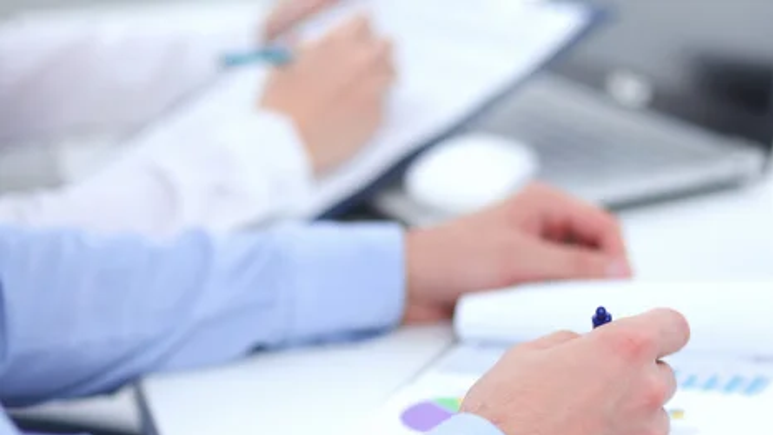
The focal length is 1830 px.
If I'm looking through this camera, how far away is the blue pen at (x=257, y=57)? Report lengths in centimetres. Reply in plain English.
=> Looks like 151 centimetres.
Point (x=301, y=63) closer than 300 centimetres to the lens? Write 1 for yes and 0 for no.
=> 1
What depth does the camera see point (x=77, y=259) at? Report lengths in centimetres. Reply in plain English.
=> 120 centimetres from the camera.
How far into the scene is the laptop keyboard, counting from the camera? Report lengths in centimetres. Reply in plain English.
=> Looks like 155 centimetres.
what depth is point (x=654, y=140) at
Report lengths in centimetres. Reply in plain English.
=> Around 152 centimetres.
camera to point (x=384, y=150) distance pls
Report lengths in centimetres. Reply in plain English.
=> It's 140 centimetres away.
